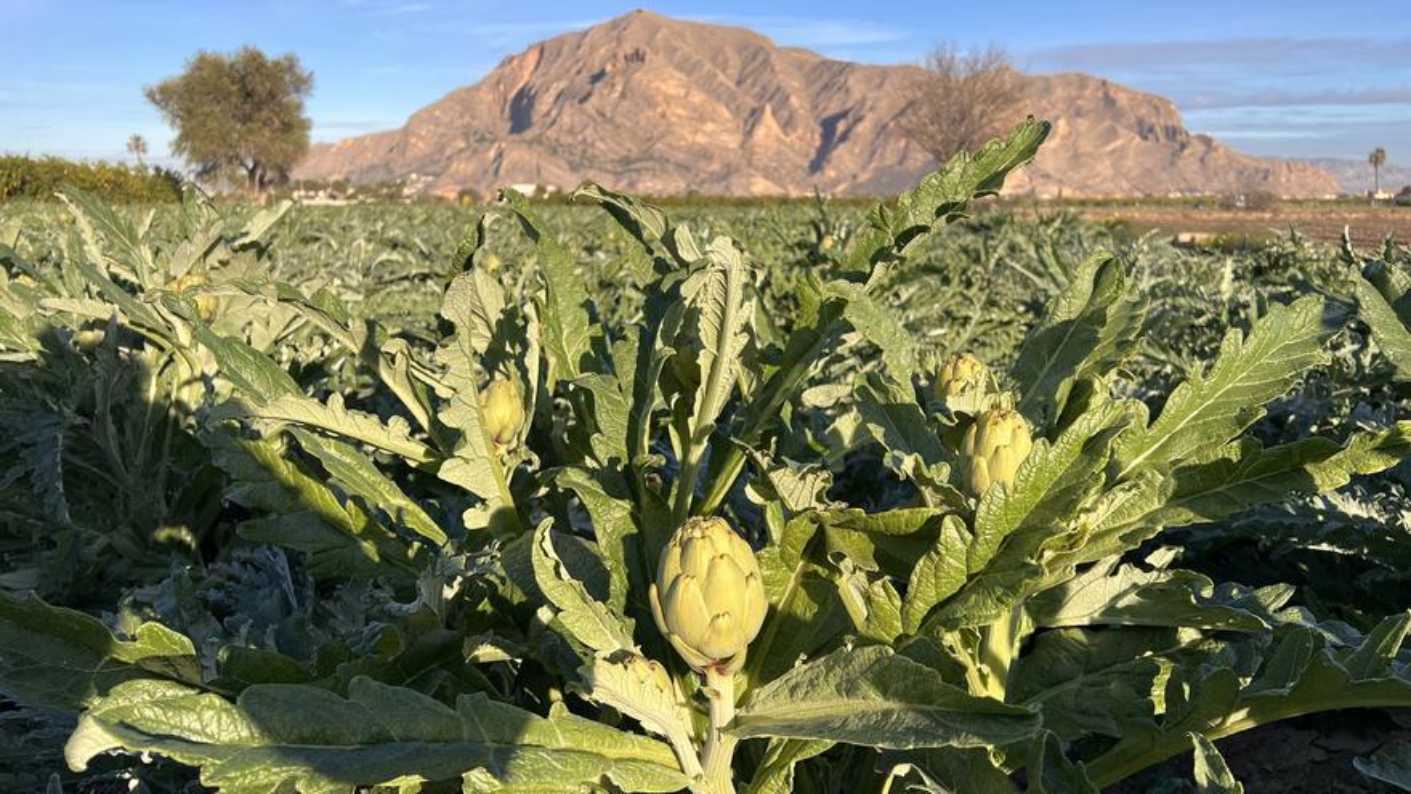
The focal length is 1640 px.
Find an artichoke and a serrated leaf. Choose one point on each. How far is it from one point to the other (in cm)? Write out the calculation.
Artichoke: pixel (709, 595), depth ≈ 104.3 cm
Serrated leaf: pixel (877, 704), depth ≈ 104.3 cm
Difference in the image plane ≈ 12.8 cm
Depth difference = 104.3 - 104.3 = 0.0 cm
Distance = √(difference in the image plane² + depth difference²) = √(12.8² + 0.0²) = 12.8 cm
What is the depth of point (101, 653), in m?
1.054
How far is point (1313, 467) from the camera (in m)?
1.058
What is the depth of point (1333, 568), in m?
1.127
